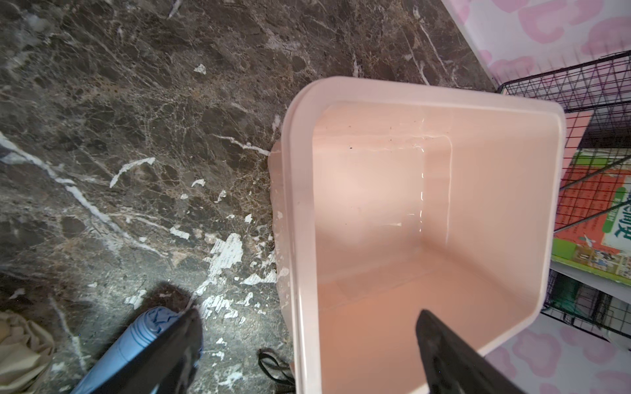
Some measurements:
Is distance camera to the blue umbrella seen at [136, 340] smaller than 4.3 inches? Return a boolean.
False
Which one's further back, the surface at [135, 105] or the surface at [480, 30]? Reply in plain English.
I think the surface at [480, 30].
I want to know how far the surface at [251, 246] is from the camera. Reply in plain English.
I'd estimate 9.9 inches.
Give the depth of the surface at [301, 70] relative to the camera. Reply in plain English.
Roughly 9.8 inches.
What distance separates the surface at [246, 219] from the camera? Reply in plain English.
That's 9.6 inches.
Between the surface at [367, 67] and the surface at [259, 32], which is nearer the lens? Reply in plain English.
Going with the surface at [259, 32].
